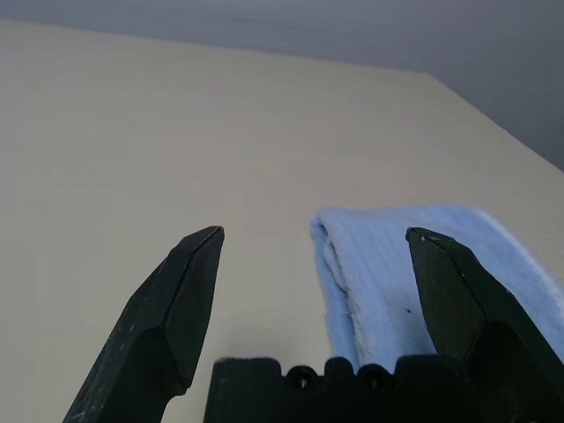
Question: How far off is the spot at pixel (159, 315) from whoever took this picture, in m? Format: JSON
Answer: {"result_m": 0.081}

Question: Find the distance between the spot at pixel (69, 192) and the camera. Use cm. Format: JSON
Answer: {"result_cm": 26.5}

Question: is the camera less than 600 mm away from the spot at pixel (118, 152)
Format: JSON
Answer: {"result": true}

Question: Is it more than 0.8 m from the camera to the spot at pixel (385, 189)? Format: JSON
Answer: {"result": false}

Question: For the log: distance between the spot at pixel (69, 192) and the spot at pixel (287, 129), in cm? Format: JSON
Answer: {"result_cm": 25.9}

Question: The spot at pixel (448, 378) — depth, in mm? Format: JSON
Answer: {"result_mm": 63}

